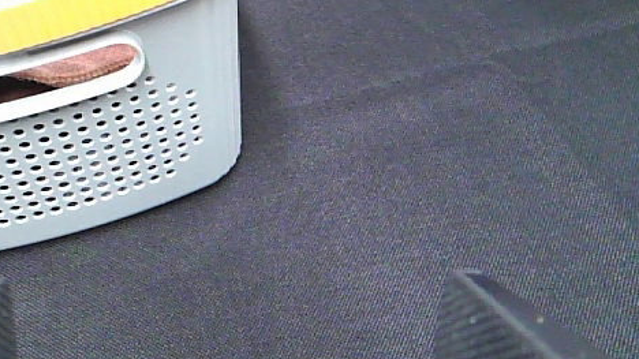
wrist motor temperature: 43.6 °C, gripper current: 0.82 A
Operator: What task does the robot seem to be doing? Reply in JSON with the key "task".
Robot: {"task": "unclear, possibly putting cloth into or taking it out of a container"}
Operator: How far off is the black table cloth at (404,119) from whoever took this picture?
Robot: 0.475 m.
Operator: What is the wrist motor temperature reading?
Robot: The wrist motor temperature is 43.6 °C.
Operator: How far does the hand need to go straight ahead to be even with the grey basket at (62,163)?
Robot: 0.244 m.
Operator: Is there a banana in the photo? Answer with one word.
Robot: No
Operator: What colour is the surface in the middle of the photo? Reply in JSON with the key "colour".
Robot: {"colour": "dark grey"}
